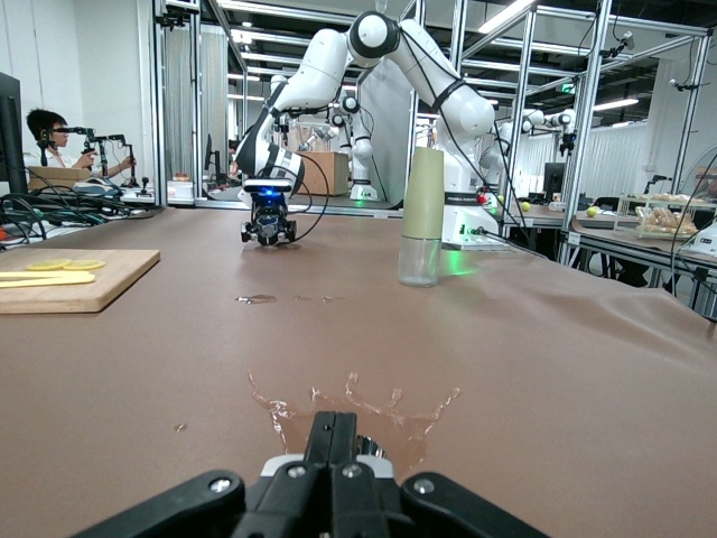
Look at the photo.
Tell me the distance between the surface at <56, 500> and the surface at <390, 348>.
Approximately 32 centimeters.
the depth at the surface at <282, 351>?
I'd estimate 45 centimeters.
Check the photo: how much farther is the surface at <390, 348> than the surface at <658, 485>?
Roughly 20 centimeters.
The surface at <155, 319>: less than 96 centimeters from camera? Return a boolean.
True
farther from camera: the surface at <467, 326> than the surface at <588, 359>? Return a boolean.
True
What's the depth to the surface at <56, 500>?
Depth: 23 centimeters.
